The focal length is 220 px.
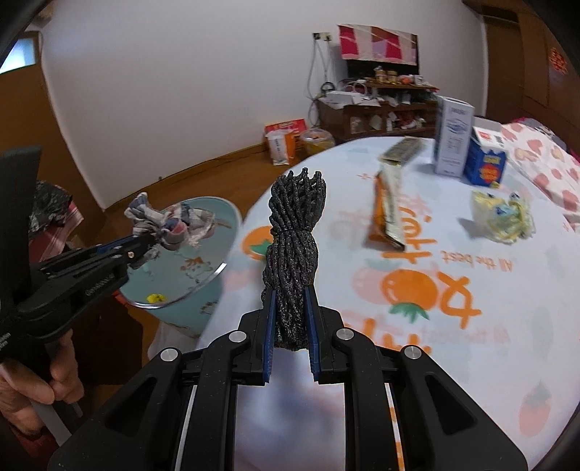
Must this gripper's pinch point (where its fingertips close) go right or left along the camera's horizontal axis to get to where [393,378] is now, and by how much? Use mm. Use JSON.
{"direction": "right", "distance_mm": 36}

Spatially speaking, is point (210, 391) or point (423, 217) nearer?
point (210, 391)

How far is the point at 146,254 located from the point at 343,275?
0.183 m

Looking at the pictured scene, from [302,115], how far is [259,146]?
51.1 cm

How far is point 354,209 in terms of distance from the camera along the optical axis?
268mm

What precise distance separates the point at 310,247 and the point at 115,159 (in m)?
2.287

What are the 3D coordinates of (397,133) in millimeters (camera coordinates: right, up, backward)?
(1023, 966, -1718)

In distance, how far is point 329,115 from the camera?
1702 millimetres

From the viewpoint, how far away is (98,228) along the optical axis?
5.192 feet

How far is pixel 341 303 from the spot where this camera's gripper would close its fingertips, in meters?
0.075

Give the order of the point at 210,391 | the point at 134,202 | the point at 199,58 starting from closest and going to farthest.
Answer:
the point at 210,391
the point at 134,202
the point at 199,58

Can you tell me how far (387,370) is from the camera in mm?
61

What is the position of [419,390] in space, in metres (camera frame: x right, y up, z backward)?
(0.039, -0.044, -0.045)

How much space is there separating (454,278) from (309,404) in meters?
0.178

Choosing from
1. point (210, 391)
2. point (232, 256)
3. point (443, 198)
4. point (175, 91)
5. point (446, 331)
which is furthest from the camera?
point (175, 91)

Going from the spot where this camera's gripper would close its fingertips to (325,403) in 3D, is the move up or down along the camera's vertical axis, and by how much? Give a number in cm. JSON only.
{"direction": "down", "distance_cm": 7.7}

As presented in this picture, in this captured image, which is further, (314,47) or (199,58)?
(314,47)

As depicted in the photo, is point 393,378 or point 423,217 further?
point 423,217

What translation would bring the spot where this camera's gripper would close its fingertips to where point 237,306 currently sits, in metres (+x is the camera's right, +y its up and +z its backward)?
(-0.045, -0.025, -0.062)

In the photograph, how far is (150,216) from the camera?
0.181 m

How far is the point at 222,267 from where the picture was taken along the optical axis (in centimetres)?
24.5

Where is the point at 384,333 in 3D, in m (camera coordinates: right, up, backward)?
(0.078, -0.077, -0.157)

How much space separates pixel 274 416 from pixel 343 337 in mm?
103

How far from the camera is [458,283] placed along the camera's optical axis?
17.0 cm

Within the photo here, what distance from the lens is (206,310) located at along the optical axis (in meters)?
0.266

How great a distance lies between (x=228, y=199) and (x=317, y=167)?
1.244 meters

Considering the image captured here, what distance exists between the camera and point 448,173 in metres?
0.296
